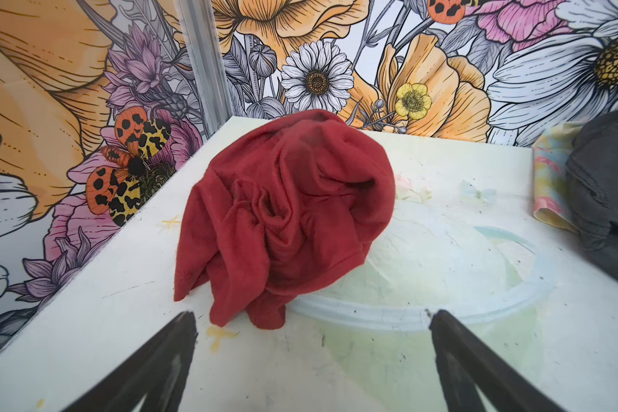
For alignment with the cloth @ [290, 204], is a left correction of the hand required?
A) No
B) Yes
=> B
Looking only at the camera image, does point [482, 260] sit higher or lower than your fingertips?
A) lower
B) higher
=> B
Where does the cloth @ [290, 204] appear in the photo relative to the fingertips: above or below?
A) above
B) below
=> A
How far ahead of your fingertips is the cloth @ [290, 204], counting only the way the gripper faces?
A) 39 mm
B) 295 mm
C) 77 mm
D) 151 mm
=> C
